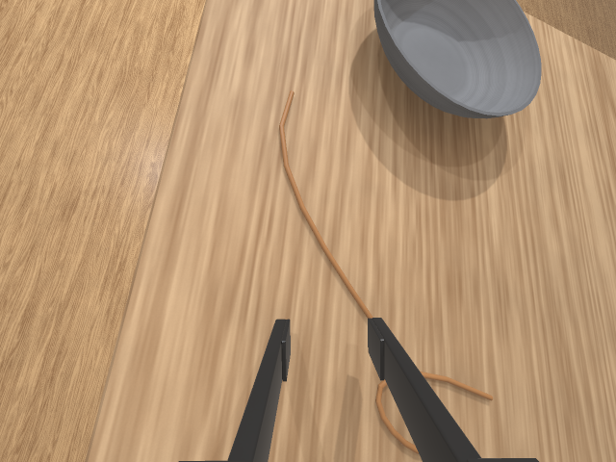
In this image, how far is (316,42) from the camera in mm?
214

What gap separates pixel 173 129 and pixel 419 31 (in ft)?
0.860

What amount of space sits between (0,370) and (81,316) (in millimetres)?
191

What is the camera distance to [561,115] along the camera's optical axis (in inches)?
11.85

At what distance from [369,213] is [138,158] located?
2.865 feet

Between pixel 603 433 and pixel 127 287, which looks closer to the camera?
pixel 603 433

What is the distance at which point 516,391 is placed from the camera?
0.201 meters

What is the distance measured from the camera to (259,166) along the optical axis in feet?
0.580

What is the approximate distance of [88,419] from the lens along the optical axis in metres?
0.631

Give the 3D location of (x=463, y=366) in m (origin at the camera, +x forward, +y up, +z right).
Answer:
(0.192, -0.107, 0.123)

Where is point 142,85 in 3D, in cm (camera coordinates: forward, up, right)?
(83.7, 50.5, -57.2)

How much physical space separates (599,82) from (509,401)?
1.495ft

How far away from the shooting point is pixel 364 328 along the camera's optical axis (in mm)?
175

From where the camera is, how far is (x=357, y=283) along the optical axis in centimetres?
18.0

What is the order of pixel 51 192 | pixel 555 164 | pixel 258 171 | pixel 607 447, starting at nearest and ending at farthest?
pixel 258 171 → pixel 607 447 → pixel 555 164 → pixel 51 192

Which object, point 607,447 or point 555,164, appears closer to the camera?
point 607,447

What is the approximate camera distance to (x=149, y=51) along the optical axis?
867mm
